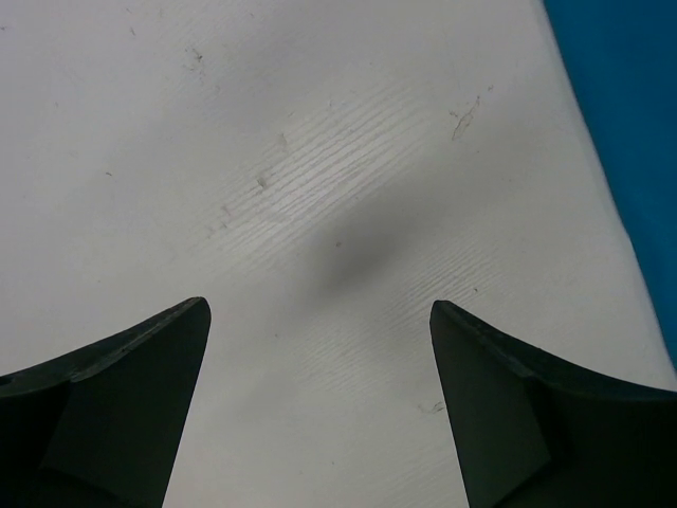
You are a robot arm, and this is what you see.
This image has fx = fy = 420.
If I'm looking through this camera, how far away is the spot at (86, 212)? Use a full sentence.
The spot at (86, 212) has a depth from the camera of 27.4 centimetres.
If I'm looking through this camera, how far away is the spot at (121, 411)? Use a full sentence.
The distance between the lens and the spot at (121, 411) is 9.0 centimetres.
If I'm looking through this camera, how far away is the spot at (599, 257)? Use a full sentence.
Relative to the camera, the spot at (599, 257) sits at a depth of 25.6 centimetres.
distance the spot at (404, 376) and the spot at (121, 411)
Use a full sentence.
Measured point to point, the spot at (404, 376) and the spot at (121, 411) are 21.4 centimetres apart.
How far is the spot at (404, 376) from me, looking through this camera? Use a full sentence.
The spot at (404, 376) is at a depth of 27.7 centimetres.
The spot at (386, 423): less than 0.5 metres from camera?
Yes.
